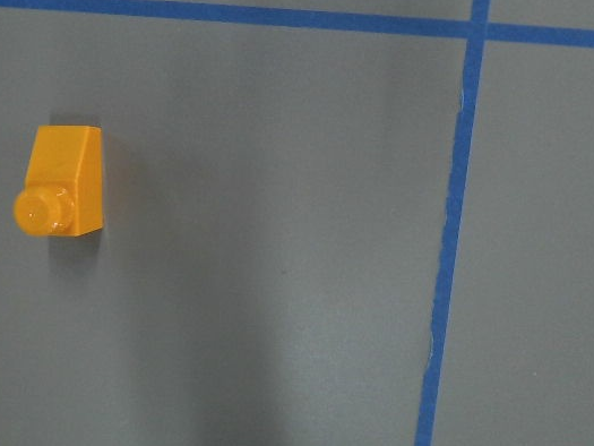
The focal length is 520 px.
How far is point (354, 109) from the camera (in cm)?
31.3
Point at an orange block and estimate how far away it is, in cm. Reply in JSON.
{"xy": [58, 203], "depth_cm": 28.3}
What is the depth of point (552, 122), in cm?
30.6
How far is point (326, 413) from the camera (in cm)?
33.5
